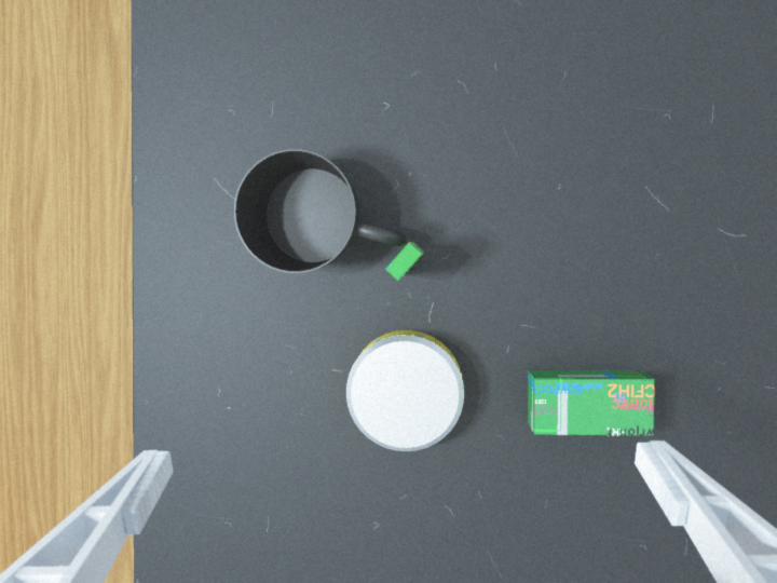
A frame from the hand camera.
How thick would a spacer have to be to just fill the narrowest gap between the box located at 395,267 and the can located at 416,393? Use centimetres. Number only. 4
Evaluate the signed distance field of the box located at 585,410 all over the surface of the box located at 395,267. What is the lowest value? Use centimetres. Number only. 12
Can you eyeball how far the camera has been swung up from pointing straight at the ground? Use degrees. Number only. 6
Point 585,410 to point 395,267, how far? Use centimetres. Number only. 17
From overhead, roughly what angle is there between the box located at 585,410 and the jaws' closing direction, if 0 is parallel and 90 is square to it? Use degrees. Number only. 1
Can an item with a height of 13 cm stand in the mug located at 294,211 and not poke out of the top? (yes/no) no
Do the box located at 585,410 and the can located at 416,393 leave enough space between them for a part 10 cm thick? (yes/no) no
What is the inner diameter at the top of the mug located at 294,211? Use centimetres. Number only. 8
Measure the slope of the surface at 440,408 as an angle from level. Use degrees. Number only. 0
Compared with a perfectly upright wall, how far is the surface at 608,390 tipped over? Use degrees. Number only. 90
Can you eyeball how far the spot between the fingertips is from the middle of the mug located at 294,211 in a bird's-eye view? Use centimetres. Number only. 10
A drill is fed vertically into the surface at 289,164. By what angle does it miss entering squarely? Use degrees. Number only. 85
